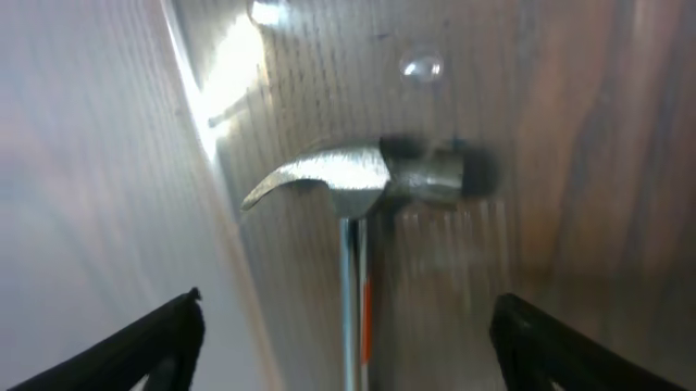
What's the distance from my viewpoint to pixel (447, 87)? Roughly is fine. 0.10 meters
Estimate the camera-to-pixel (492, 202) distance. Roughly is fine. 0.11 meters
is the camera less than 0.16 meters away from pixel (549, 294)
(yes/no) yes
